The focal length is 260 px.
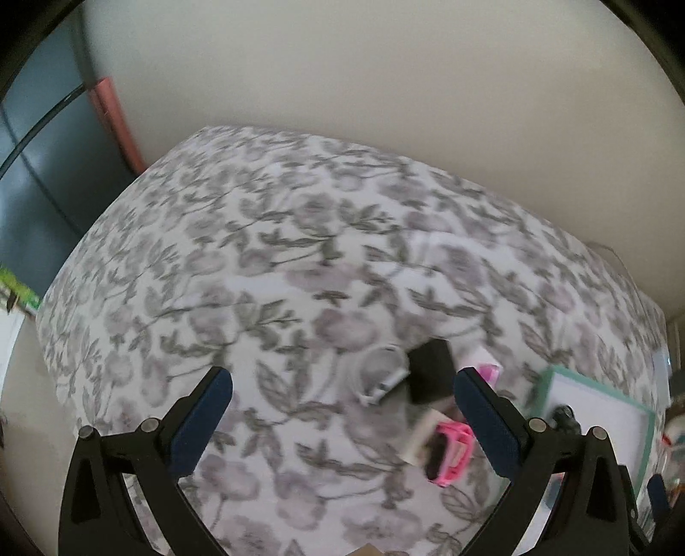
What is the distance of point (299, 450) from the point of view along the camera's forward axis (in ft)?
0.698

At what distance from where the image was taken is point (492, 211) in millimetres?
348

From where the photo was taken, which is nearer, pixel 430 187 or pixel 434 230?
pixel 434 230

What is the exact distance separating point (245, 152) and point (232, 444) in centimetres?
51.0

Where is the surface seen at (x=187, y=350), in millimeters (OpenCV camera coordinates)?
(-177, 65, 262)

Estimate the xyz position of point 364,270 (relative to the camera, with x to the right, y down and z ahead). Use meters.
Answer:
(0.026, -0.025, 0.290)

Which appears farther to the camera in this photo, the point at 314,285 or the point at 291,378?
the point at 314,285

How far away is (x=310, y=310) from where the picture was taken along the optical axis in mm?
282

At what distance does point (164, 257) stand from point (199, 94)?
57.3cm

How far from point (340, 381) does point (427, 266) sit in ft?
0.551

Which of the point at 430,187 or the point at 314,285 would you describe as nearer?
the point at 314,285

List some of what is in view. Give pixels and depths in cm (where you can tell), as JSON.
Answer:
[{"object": "bedspread", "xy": [257, 257], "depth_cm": 32.3}, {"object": "tray", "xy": [608, 411]}, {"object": "black box", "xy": [430, 372], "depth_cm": 20.9}]

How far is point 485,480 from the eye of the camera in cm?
18.3

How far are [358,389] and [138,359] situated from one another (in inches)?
10.91

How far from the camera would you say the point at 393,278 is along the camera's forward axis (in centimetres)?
29.3

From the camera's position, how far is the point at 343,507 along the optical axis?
184mm

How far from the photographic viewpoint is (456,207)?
1.157 feet

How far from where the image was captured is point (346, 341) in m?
0.265
